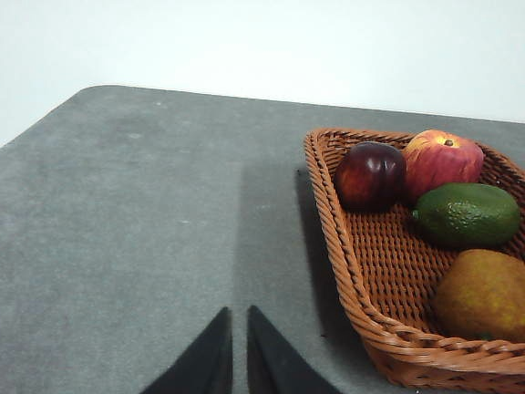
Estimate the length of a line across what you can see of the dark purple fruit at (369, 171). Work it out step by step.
Actual span: about 6.4 cm
Edges: (369, 141), (369, 212)
Apparent span = 212 - 141 = 71 px
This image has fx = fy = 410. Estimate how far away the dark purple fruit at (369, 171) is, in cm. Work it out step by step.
Distance from the camera = focal length * actual span / apparent span = 410 * 6.4 / 71 = 37.0 cm
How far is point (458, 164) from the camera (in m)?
0.36
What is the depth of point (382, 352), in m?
0.20
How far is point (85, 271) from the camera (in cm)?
30.9
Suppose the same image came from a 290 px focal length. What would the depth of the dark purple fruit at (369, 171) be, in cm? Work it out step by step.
Distance from the camera = focal length * actual span / apparent span = 290 * 6.4 / 71 = 26.1 cm
